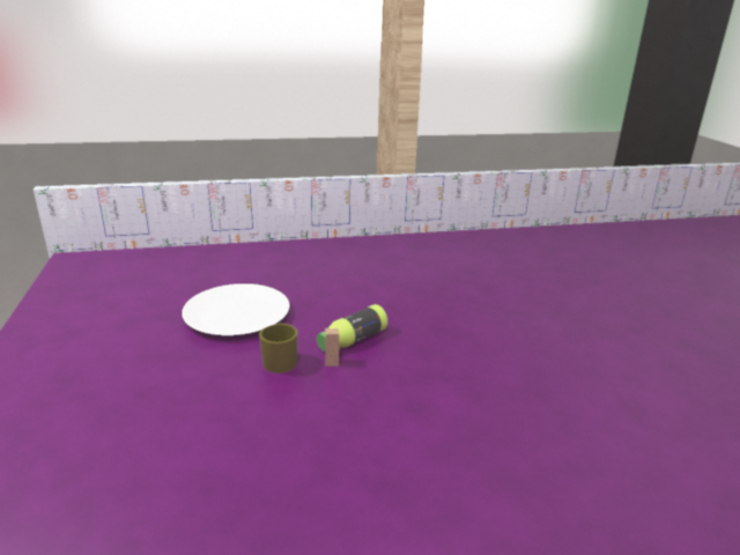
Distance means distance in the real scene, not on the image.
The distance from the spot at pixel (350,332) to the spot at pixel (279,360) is 13.6 cm.
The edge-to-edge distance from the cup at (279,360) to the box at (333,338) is 4.5 cm.
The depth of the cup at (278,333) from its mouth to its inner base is 5.1 cm.
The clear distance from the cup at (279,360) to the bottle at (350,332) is 4.1 cm.
